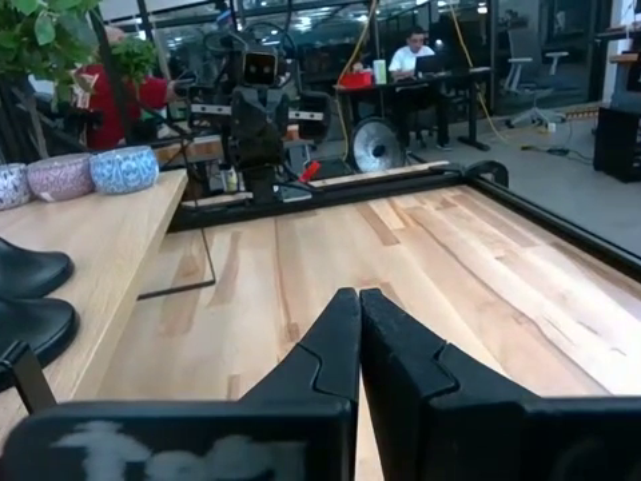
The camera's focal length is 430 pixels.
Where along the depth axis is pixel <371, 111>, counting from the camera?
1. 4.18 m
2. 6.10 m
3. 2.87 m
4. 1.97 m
1.
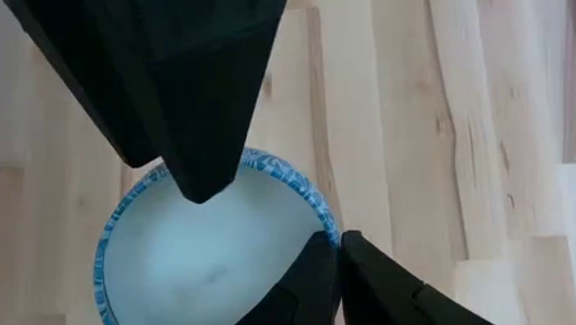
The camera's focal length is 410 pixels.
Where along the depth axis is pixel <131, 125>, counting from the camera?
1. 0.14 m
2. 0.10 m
2.
